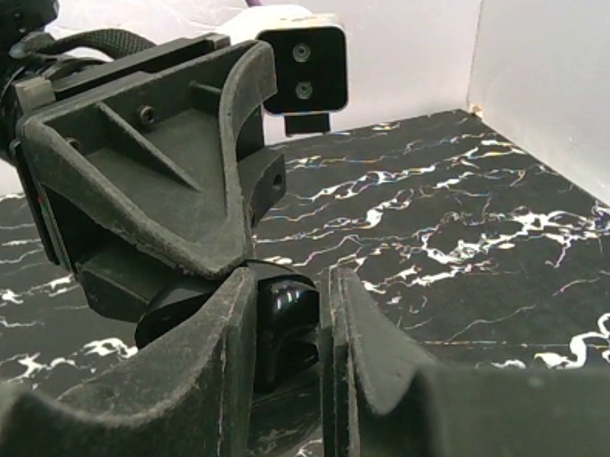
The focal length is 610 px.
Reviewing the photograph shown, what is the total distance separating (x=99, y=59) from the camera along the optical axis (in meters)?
0.240

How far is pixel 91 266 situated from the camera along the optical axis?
0.204m

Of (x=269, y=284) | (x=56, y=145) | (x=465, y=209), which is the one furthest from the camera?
(x=465, y=209)

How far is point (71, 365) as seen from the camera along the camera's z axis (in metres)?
0.440

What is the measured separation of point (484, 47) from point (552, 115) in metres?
0.143

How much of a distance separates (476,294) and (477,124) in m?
0.332

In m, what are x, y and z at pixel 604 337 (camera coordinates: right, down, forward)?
(0.233, 0.085, 0.465)

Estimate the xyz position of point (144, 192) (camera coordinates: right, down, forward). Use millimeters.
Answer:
(-48, -11, 183)

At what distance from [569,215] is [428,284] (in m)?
0.192

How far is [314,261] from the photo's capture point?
537mm

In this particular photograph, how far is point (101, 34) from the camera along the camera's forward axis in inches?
9.66

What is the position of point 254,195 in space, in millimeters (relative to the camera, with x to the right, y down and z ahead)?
(-20, -13, 243)

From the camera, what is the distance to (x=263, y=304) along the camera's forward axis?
0.144 m

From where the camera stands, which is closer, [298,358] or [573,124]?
[298,358]

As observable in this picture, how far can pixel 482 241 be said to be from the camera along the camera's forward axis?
565 millimetres

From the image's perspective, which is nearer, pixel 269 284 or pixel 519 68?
pixel 269 284

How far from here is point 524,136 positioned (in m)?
0.740

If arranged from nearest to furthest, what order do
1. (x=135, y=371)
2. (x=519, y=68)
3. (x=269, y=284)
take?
(x=135, y=371), (x=269, y=284), (x=519, y=68)

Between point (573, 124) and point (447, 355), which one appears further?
point (573, 124)

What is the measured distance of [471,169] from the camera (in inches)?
26.50

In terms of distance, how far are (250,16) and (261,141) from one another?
0.060 metres

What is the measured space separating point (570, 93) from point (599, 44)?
0.066 meters

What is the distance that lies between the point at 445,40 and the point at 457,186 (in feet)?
0.782
